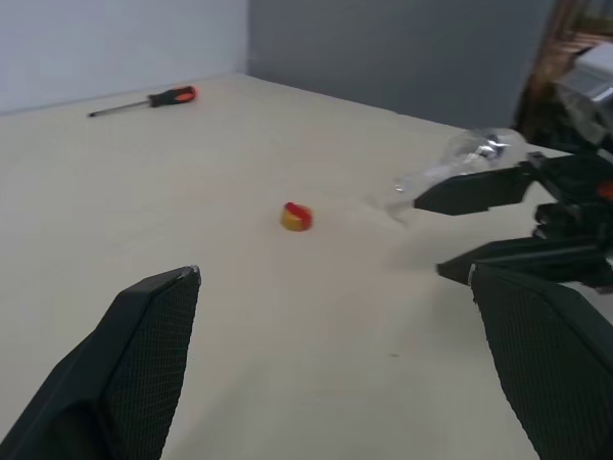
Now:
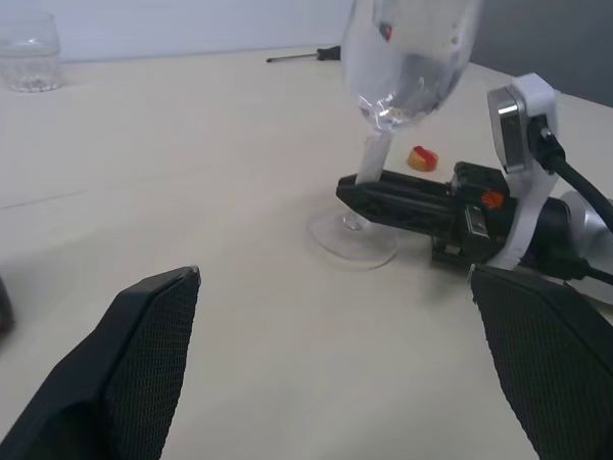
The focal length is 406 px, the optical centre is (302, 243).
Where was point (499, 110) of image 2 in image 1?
moved
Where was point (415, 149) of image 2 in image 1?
[286, 207]
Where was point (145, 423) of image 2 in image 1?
on the gripper
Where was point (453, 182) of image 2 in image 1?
moved
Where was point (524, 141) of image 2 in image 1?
moved
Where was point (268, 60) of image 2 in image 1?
[90, 115]
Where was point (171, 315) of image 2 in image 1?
on the gripper
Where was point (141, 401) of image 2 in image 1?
on the gripper
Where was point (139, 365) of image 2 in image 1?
on the gripper
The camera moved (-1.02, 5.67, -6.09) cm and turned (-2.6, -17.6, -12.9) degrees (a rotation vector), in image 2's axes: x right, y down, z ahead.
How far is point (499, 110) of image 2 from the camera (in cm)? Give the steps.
In image 1: it moved, so can't triangulate
Estimated depth ≈ 21.1 cm
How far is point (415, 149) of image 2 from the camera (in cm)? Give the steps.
In image 1: (286, 207)
Lens distortion: small
With the camera's turn undone = (286, 207) rotated by (2.6, 17.6, 12.9) degrees = (424, 198)
Disparity in y = 198 − 149 = 49 px
Pixels from centre = 198 − 243 = -45 px
Depth = (focal length × move down − pixels from centre × move ahead) ÷ disparity = (406 × 5.67 − (-45) × (-6.09)) ÷ 49 = (2302.02 − 274.05) ÷ 49 = 2027.97 ÷ 49 = 41.4 cm
